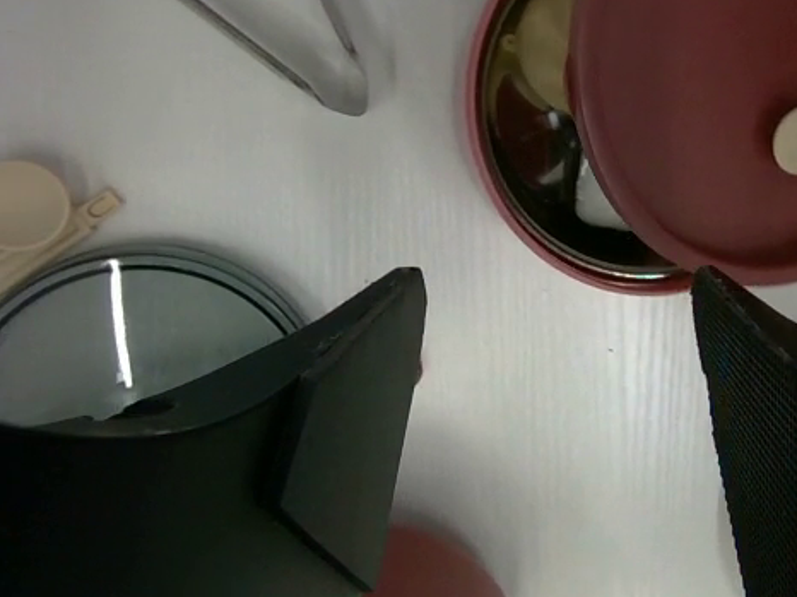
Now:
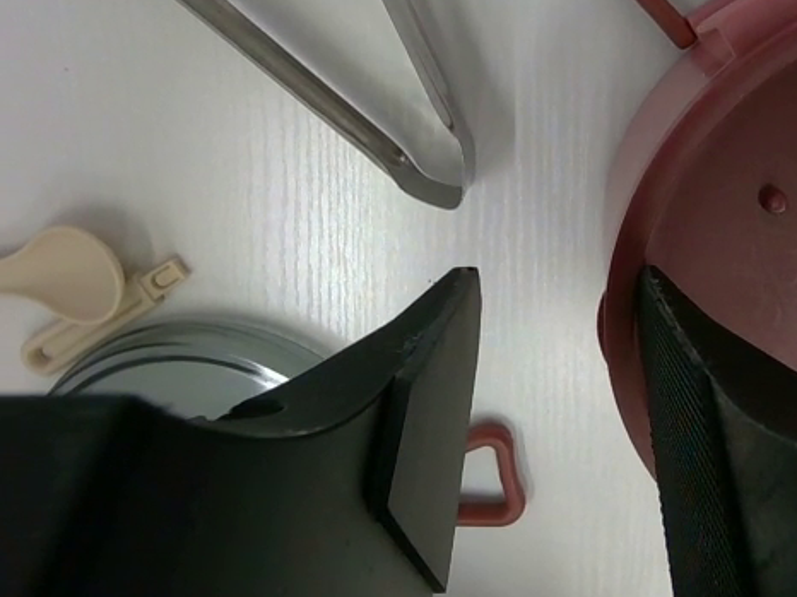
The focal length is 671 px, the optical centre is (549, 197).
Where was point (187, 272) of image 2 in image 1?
[121, 201]
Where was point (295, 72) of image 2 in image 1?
[221, 25]
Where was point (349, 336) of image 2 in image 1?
[269, 240]
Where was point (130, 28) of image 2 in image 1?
out of view
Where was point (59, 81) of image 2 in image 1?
[1, 43]
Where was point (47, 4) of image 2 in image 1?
out of view
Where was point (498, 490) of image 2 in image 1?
hidden
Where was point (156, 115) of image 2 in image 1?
[95, 68]
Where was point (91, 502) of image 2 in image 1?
on the gripper
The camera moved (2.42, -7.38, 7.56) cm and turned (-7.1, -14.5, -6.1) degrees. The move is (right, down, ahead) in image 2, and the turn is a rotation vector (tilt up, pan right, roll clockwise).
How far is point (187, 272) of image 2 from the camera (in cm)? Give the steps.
In image 1: (121, 201)
Lens distortion: small
Without the rotation = (121, 201) rotated by (7.1, 14.5, 6.1) degrees = (333, 89)
Disparity in y = 89 - 272 = -183 px
Pixels from centre = 89 - 197 = -108 px
Depth = (focal length · move down - pixels from centre · move ahead) / disparity = (671 · (-7.38) - (-108) · 7.56) / (-183) = (-4951.98 - (-816.48)) / (-183) = -4135.5 / (-183) = 22.6 cm
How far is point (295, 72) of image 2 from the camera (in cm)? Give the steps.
In image 1: (221, 25)
Lens distortion: small
Without the rotation = (221, 25) rotated by (7.1, 14.5, 6.1) degrees = (426, -73)
Disparity in y = -73 - 72 = -145 px
Pixels from centre = -73 - 197 = -270 px
Depth = (focal length · move down - pixels from centre · move ahead) / disparity = (671 · (-7.38) - (-270) · 7.56) / (-145) = (-4951.98 - (-2041.2)) / (-145) = -2910.78 / (-145) = 20.1 cm
